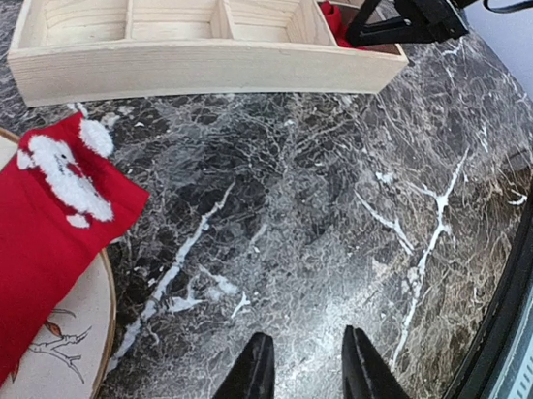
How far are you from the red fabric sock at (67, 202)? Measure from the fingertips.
Approx. 13.8 cm
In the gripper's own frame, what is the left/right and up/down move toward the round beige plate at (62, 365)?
Left by 12.7 cm, down by 6.0 cm
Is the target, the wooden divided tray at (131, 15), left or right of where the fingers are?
Left
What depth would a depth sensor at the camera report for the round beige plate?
Approx. 12.2 cm
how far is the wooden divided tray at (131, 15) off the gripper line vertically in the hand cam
Up by 10.1 cm
